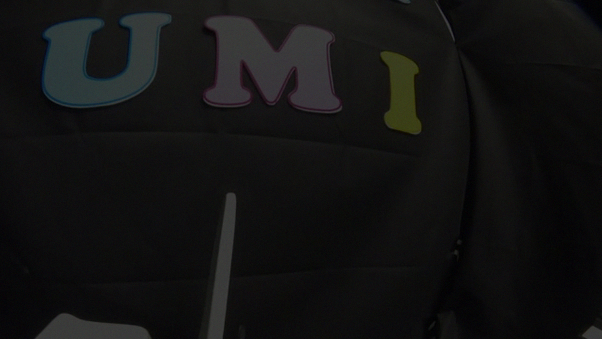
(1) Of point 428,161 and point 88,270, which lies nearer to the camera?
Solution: point 88,270
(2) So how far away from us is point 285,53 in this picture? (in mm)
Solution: 866
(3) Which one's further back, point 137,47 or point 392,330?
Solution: point 392,330
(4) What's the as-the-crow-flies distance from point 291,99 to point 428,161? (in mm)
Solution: 551
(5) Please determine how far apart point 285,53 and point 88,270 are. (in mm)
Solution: 900
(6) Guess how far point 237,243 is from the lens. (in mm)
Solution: 763
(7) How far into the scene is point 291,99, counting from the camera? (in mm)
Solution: 860
